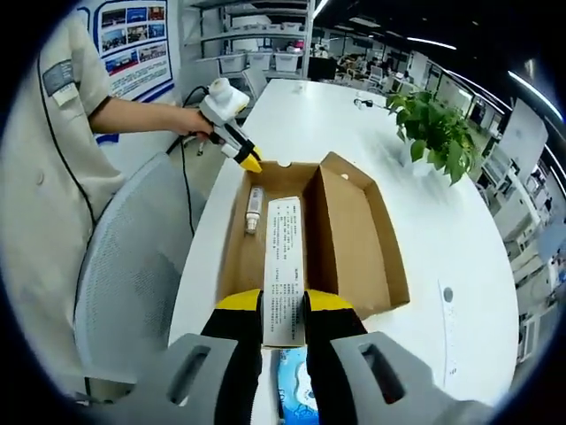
> distance from camera to the point at (340, 274) in inches? Just the number.
9
> From the camera's point of view, how much farther is the point at (245, 142) than the point at (377, 268) in inches? Just the number.
2
> How much distance separates the camera from the point at (345, 75) in inches? Just the number.
159
> camera to the point at (371, 194) distance pls
Give it in inches. Just the number.
16
> I need to know: is the point at (277, 251) over 3 inches from the camera?
Yes.
> From where this photo was taken, how far away is the point at (234, 178) in inches? Just the number.
19
